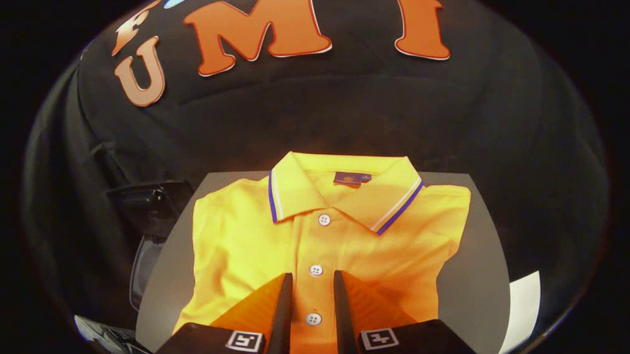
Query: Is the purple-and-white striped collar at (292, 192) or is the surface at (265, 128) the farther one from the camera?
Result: surface at (265, 128)
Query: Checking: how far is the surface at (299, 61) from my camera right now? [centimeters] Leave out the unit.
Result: 48.0
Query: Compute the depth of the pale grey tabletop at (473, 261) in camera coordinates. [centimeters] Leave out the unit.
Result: 15.0
